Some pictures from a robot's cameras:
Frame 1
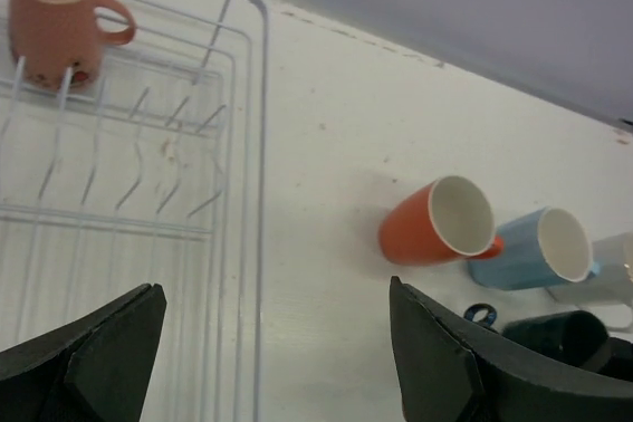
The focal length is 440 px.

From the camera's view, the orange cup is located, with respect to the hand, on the right.
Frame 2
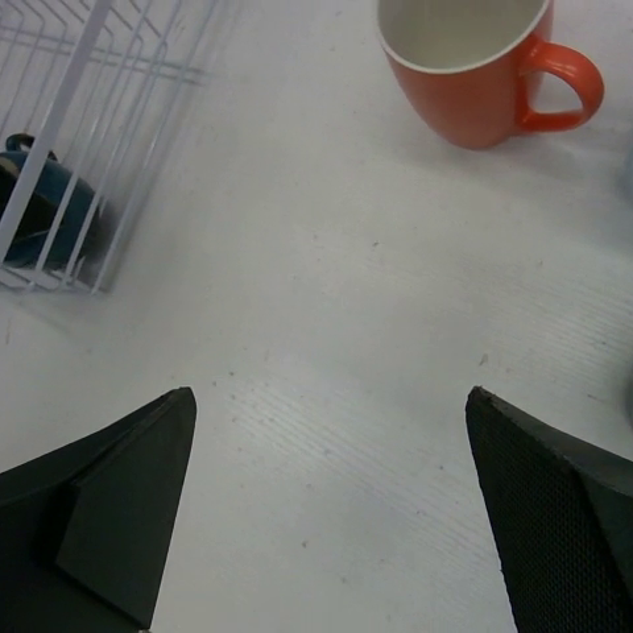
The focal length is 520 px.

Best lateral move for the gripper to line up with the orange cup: right.
